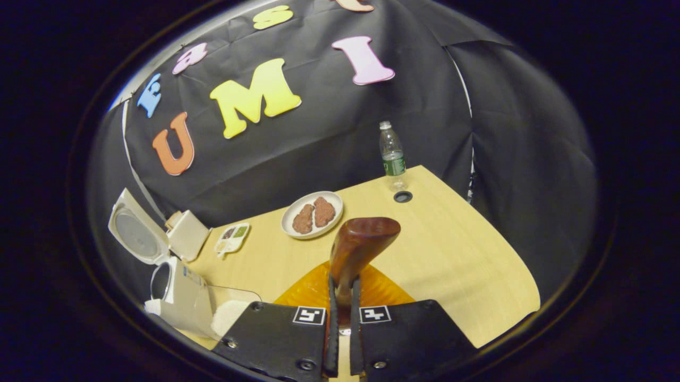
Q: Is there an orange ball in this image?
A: no
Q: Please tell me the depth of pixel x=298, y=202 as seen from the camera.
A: In this image, the depth of pixel x=298, y=202 is roughly 56.7cm.
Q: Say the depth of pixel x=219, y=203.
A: The camera sees pixel x=219, y=203 at a depth of 66.9cm.
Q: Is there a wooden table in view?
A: yes
